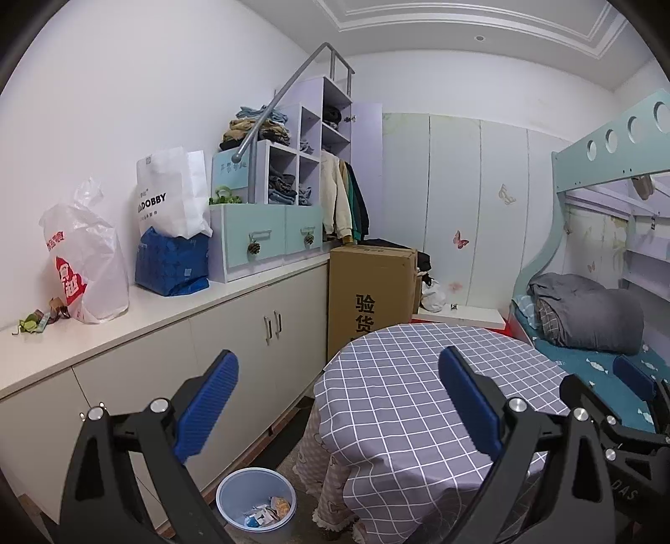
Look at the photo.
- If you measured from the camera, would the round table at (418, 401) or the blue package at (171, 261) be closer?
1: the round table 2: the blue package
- 1
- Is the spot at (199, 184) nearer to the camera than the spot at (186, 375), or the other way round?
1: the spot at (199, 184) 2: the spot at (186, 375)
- 2
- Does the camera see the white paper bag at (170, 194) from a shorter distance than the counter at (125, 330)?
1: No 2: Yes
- 1
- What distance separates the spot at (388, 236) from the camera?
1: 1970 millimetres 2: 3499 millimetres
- 1
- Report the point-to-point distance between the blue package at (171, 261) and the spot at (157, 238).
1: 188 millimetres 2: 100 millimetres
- 2
